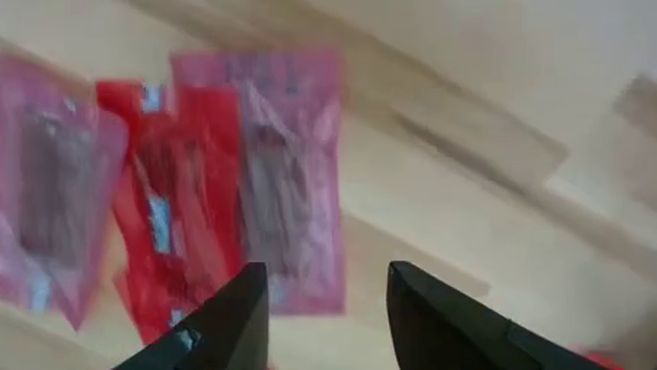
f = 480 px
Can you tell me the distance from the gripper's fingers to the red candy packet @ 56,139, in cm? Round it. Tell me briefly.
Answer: The distance separating the red candy packet @ 56,139 from the fingertips is 13 cm.
